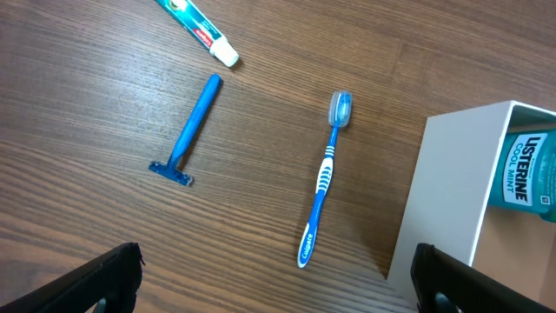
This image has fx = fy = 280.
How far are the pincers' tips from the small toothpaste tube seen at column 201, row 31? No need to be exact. Approximately 24cm
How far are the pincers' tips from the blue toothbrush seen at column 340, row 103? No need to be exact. Approximately 21cm
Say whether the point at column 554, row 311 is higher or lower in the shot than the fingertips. Lower
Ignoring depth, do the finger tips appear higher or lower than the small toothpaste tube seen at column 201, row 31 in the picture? Lower
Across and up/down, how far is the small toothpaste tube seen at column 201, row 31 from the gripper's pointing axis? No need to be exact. 7cm to the left, 6cm up
